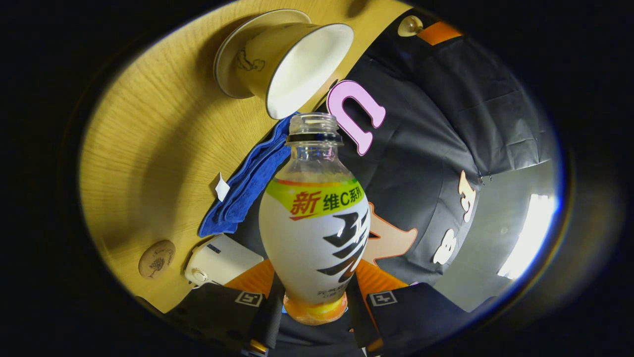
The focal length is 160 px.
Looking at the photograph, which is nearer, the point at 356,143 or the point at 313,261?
the point at 313,261

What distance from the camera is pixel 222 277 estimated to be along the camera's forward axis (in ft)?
0.74

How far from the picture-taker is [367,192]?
0.55m

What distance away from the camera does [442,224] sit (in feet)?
1.80

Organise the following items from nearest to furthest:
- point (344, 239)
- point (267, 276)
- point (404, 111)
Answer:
point (344, 239), point (267, 276), point (404, 111)

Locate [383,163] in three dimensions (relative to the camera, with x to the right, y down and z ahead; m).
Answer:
(0.232, -0.075, 0.521)

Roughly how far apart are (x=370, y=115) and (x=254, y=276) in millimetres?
573

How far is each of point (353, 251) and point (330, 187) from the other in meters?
0.04

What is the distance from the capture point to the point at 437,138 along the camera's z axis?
0.48m

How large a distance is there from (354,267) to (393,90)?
670 millimetres

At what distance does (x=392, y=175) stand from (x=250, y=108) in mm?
505

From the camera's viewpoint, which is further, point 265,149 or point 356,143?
point 356,143

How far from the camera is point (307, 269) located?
6.3 centimetres

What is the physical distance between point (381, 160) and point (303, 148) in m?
0.51

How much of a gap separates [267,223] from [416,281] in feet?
3.18

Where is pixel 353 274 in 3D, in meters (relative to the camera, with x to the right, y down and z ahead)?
(0.024, 0.069, 0.087)

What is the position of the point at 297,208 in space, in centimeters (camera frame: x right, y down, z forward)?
(-0.7, 1.1, 5.9)

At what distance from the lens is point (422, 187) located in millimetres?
523

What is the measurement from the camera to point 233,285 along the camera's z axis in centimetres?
6.9

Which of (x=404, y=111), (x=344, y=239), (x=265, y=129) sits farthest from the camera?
(x=404, y=111)

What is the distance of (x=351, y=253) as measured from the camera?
2.55 inches

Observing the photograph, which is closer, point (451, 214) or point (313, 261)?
point (313, 261)

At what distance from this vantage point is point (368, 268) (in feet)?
0.31
